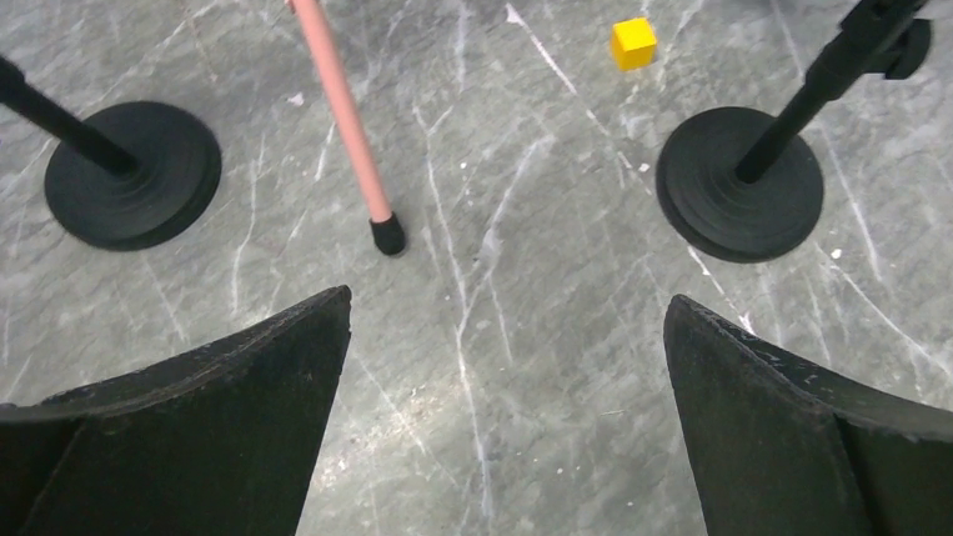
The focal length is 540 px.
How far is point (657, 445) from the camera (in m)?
0.323
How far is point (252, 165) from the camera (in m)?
0.379
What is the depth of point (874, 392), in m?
0.083
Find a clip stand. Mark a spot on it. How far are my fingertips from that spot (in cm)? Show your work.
Where the fingertips would meet: pixel (506, 303), depth ≈ 14.9 cm
Clip stand: pixel (134, 166), depth ≈ 35.5 cm
Ahead = object depth − fingertip depth = 35.5 − 14.9 = 20.6 cm
Right of the fingertips ≈ -25.6 cm
Down from the fingertips ≈ -6.6 cm
Distance = √(ahead² + right² + down²) = √(20.6² + (-25.6)² + (-6.6)²) = 33.5 cm
